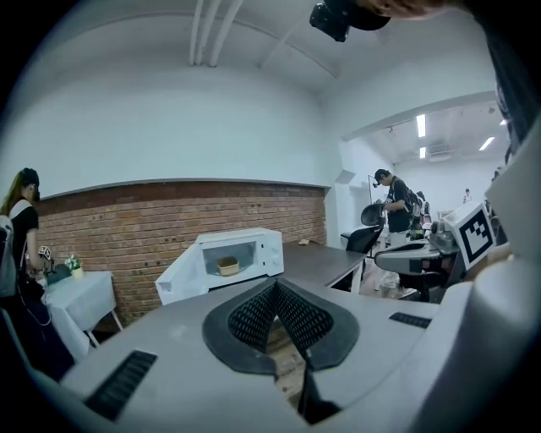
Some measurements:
How far from the camera would you say pixel (344, 246) is? About 1.68 m.
Give me the range from the camera to pixel (173, 223). About 0.86 m.
Which is at less depth: pixel (366, 164) or pixel (332, 251)? Pixel (332, 251).
Depth reading at pixel (303, 130)? About 1.41 m.
Say how far pixel (332, 251) is from pixel (330, 178). About 1.07 m.
Pixel (330, 178) further away than pixel (288, 243)? Answer yes or no. Yes.
